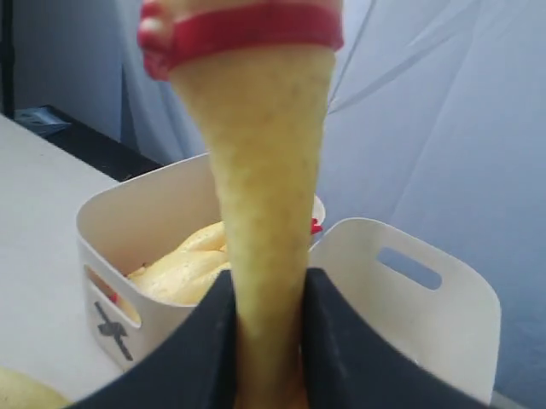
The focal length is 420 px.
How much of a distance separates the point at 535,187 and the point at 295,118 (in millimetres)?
524

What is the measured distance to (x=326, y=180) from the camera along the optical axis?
659mm

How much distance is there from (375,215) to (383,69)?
0.214 m

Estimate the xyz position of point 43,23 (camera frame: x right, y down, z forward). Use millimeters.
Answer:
(-577, -415, 1076)

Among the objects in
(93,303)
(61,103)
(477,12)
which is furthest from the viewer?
(61,103)

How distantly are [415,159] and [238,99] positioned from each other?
0.531m

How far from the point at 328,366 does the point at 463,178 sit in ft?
1.754

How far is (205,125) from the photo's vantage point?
8.8 centimetres

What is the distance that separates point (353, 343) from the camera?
0.078 metres

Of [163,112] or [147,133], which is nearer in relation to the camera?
[163,112]

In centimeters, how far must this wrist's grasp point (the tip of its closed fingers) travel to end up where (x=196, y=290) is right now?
29.6

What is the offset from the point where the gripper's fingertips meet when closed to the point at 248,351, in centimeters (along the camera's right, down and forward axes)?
(-0.5, 0.6, -2.2)

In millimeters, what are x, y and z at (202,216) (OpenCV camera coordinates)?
(-93, 40, 565)

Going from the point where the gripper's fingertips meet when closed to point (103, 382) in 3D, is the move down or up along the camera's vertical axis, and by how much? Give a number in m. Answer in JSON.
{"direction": "down", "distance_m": 0.158}

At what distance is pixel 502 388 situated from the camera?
2.072ft

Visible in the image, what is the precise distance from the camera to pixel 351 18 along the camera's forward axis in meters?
0.552

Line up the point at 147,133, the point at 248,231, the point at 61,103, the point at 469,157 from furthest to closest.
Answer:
the point at 61,103 → the point at 147,133 → the point at 469,157 → the point at 248,231

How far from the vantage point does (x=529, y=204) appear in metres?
0.518

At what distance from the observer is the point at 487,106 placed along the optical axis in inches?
19.86

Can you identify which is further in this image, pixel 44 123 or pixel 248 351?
pixel 44 123

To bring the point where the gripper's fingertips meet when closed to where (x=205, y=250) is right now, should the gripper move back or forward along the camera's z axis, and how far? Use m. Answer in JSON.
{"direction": "forward", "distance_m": 0.318}

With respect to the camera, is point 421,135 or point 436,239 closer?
point 421,135

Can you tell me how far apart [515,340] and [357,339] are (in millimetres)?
636

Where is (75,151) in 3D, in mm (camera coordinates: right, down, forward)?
(-515, -94, 1111)

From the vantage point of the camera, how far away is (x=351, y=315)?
3.49 inches

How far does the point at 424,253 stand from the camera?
18.61 inches

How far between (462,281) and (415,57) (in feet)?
0.900
